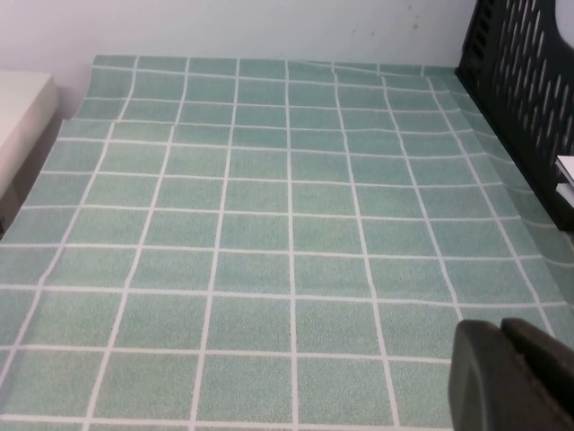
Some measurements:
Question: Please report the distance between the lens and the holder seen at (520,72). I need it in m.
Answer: Approximately 0.455 metres.

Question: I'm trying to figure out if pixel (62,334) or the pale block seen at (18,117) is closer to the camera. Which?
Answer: Pixel (62,334).

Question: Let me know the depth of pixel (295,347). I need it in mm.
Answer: Approximately 301 millimetres.

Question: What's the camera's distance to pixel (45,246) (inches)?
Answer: Approximately 13.8 inches.

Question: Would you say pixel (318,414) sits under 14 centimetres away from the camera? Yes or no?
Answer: No.

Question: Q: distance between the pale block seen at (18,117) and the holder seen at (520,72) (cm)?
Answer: Approximately 43.8 centimetres.

